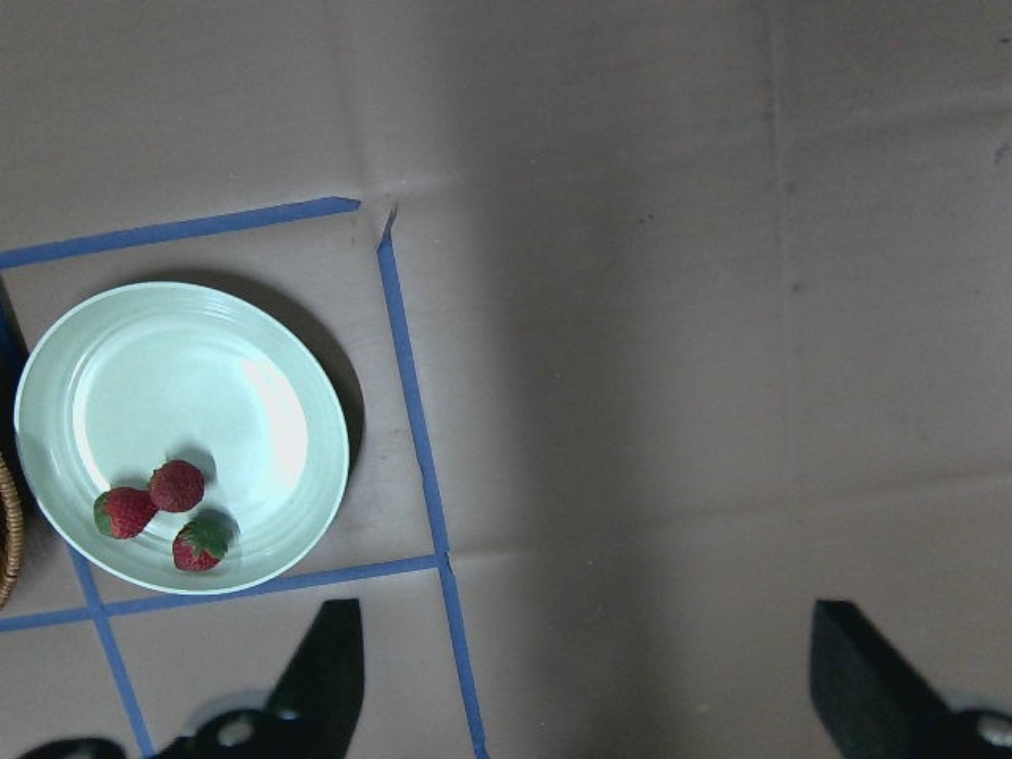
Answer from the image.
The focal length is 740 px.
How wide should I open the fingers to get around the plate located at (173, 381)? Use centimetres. Approx. 19.9 cm.
